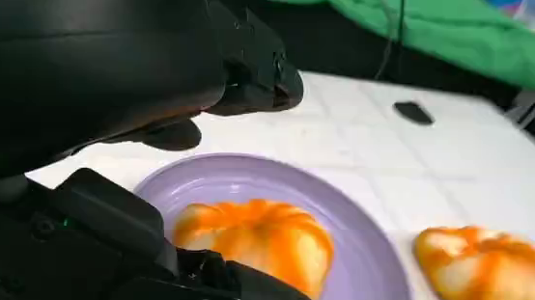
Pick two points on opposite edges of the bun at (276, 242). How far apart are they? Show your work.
Physical span ≈ 9.7 cm
Endpoints: (187, 206), (330, 264)
Apparent span = √((330 - 187)² + (264 - 206)²) = 154 px
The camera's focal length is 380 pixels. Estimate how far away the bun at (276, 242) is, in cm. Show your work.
Depth = focal length · physical span / apparent span = 380 · 9.7 / 154 = 23.9 cm
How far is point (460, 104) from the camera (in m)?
0.582
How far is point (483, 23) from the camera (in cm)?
57.7
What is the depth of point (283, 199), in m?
0.311
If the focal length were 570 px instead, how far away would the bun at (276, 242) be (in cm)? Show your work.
Depth = focal length · physical span / apparent span = 570 · 9.7 / 154 = 35.9 cm
